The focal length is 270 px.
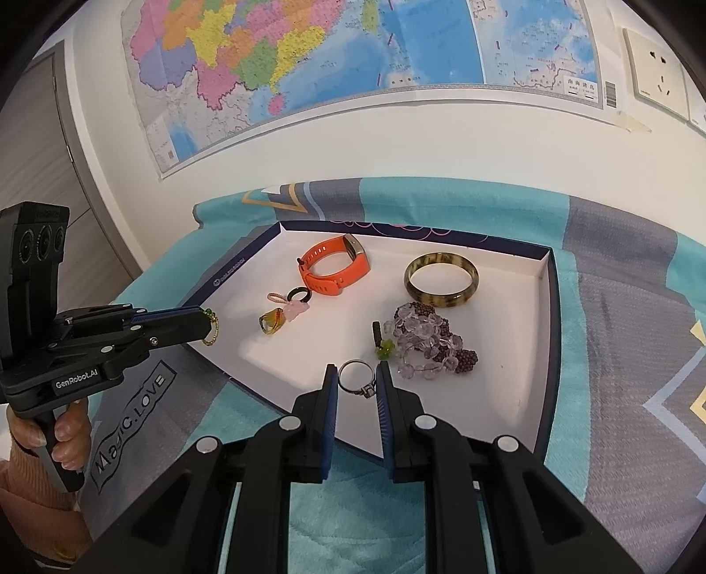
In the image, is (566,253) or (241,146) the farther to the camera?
(241,146)

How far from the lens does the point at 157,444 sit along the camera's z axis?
0.504 ft

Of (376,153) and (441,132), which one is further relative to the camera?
(376,153)

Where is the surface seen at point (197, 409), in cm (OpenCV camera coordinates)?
(-12.4, 8.2, 17.6)

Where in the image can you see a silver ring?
(355, 376)

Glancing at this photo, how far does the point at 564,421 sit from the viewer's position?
0.366 ft

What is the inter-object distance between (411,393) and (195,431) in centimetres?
16.6

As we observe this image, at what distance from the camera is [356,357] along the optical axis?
181 millimetres

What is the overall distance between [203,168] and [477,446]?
626 mm

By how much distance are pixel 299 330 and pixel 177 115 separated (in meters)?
0.563

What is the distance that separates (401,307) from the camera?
0.198 metres

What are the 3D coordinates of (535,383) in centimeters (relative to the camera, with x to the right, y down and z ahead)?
(10.8, 4.7, 13.2)

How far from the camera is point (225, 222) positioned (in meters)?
0.476

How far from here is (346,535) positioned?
100 millimetres

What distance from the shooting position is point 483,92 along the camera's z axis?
0.188m

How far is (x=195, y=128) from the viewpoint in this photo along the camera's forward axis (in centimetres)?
38.5

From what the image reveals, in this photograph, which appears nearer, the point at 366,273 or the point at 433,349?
the point at 433,349

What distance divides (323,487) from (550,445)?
128 mm
